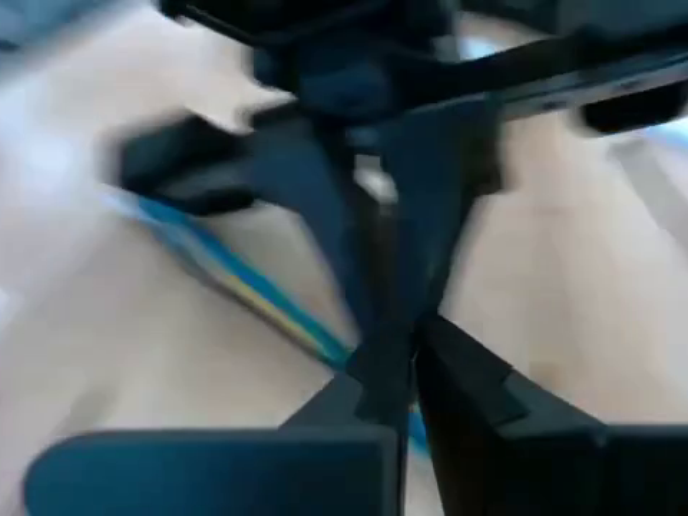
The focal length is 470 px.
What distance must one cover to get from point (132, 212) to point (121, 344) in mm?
67

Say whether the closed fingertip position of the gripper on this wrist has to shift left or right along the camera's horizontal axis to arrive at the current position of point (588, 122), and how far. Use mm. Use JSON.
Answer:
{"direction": "right", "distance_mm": 65}

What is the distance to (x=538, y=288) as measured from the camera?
21.3 cm

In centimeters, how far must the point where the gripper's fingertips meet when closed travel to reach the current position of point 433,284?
1.8

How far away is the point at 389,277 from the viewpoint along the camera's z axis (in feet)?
0.400

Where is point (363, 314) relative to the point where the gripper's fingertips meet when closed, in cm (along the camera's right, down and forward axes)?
(-1.1, -0.3, 1.3)

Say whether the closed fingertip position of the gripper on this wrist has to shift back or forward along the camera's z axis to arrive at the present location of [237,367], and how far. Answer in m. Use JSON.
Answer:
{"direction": "forward", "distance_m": 0.054}

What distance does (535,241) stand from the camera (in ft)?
0.781

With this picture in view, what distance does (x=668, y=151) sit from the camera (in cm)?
34.3

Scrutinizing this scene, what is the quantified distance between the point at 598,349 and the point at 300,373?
0.127 metres

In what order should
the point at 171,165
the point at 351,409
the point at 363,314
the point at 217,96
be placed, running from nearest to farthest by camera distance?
1. the point at 351,409
2. the point at 363,314
3. the point at 171,165
4. the point at 217,96

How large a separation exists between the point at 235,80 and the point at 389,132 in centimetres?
20.9

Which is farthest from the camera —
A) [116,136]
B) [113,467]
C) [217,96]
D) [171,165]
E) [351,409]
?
[217,96]

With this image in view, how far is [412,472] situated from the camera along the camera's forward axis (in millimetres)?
144

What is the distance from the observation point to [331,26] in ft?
0.404

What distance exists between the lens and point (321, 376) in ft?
0.542

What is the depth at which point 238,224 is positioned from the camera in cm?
21.1

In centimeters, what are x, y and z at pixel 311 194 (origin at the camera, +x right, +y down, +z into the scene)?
(-0.9, -1.8, 12.9)

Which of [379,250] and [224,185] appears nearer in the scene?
[379,250]

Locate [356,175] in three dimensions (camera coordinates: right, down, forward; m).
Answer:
(0.004, -0.023, 0.131)

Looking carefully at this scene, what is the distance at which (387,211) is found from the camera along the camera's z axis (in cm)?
12.5

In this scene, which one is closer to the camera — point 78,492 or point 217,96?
point 78,492

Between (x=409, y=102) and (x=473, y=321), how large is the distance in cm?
10.6

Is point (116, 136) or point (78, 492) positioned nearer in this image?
point (78, 492)

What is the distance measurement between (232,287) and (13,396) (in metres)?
0.076

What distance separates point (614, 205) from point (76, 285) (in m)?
0.284

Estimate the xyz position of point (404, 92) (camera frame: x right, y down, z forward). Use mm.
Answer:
(16, -42, 118)
